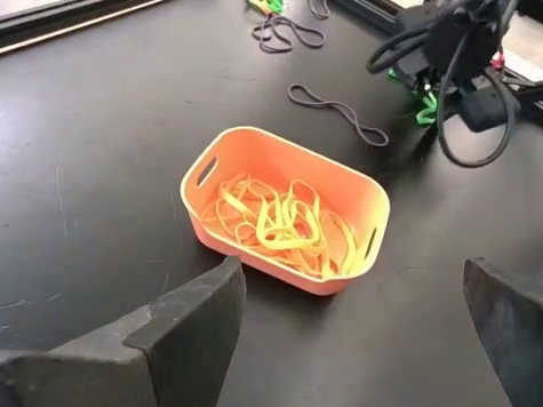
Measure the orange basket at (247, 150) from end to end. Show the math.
True size ≈ 15.7 cm
Edges: (190, 167), (377, 252)
Apparent size = √((377 - 190)² + (252 - 167)²) = 205 px
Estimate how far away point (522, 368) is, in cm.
8.0
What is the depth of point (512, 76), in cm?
58.1
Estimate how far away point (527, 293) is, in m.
0.080
